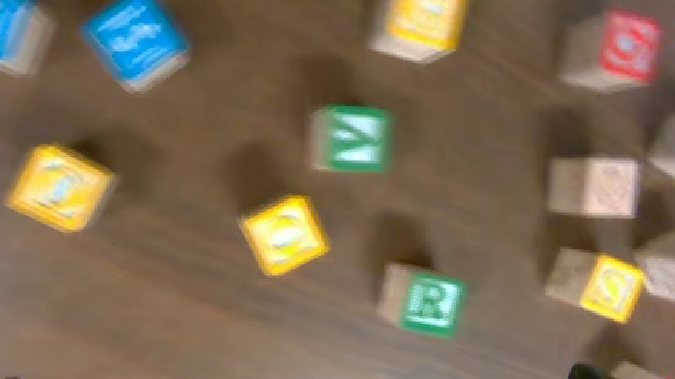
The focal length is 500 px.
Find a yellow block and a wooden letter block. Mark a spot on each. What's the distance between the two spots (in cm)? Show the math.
Yellow block: pixel (57, 195), depth ≈ 22.5 cm
Wooden letter block: pixel (281, 229), depth ≈ 24.1 cm
Gap across the image ≈ 10.2 cm
Depth gap = 24.1 − 22.5 = 1.6 cm
Straight-line distance = √(gap across the image² + depth gap²) = √(10.2² + 1.6²) = 10.3 cm
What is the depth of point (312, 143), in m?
0.268
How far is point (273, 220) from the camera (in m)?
0.240
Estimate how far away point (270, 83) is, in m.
0.263
